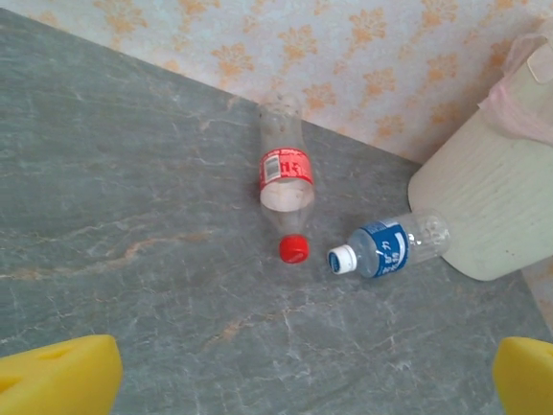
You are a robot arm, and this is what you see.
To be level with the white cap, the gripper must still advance 29.3 centimeters.
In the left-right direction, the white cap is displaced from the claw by 3.9 centimeters right.
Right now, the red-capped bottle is 32.7 centimeters from the gripper tips.
